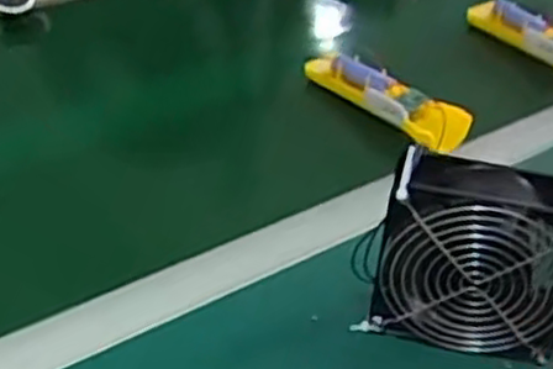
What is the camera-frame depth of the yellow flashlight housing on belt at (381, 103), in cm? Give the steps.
Edge pixels: (304, 62), (466, 138)
Actual size across the line of sight ≈ 15.7 cm
Size in the image = √((466 - 304)² + (138 - 62)²) = 179 px
Focal length ≈ 870 px
Depth = focal length × actual size / size in the image = 870 × 15.7 / 179 = 76.3 cm
